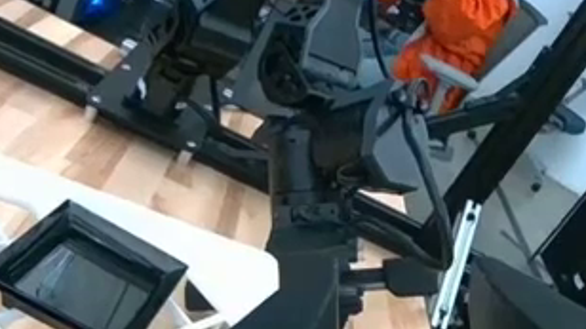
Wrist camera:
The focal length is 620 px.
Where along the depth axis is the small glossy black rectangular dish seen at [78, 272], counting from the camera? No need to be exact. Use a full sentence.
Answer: From the lens, the small glossy black rectangular dish seen at [78, 272] is about 26 centimetres away.
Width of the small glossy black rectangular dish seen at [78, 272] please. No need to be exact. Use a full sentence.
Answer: To fit around the small glossy black rectangular dish seen at [78, 272], the fingers should spread 6 centimetres.
